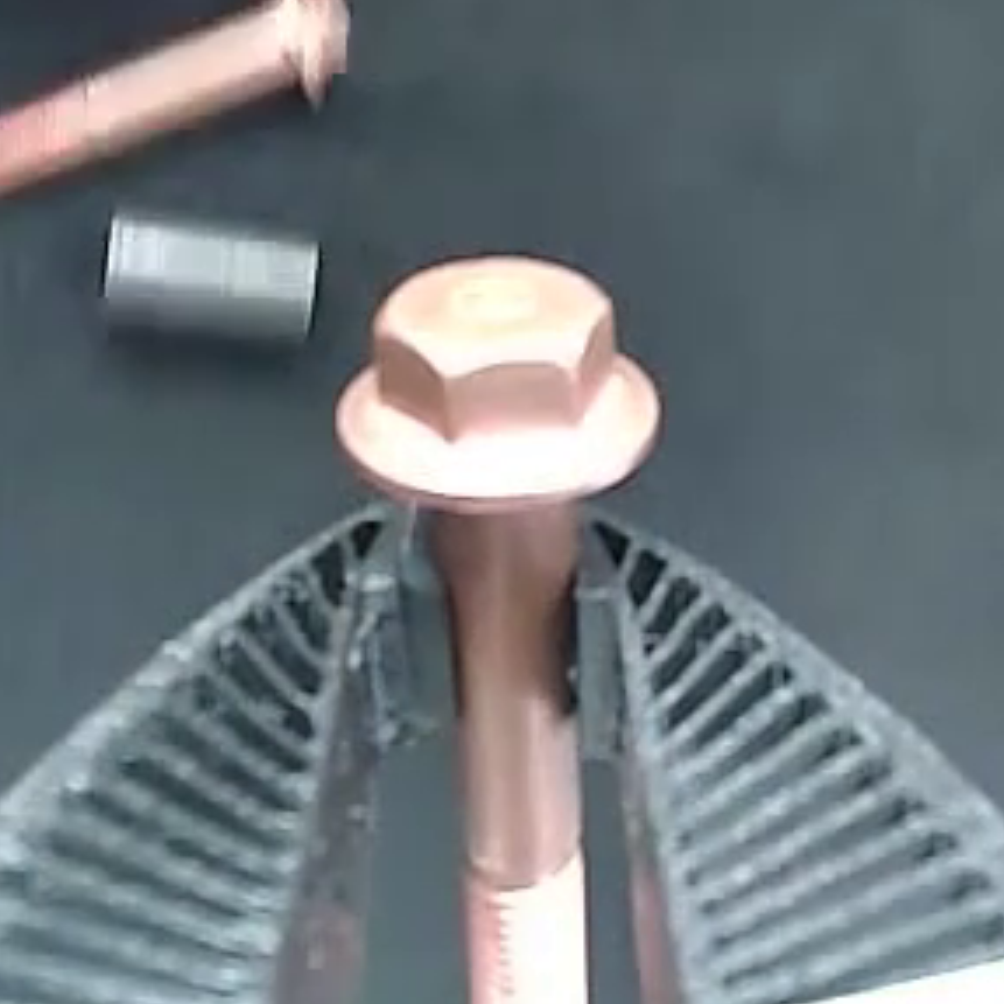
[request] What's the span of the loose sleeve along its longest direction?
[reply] The estimate for the length of the loose sleeve is 3.7 cm.
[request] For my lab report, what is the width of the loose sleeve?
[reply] The real-world width of the loose sleeve is close to 2.0 cm.
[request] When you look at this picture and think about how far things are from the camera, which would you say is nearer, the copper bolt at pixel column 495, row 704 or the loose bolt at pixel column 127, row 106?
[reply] Of the loose bolt at pixel column 127, row 106 and the copper bolt at pixel column 495, row 704, the one nearer the lens is the copper bolt.
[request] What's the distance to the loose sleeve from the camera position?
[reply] From the lens, the loose sleeve is about 28.3 cm away.
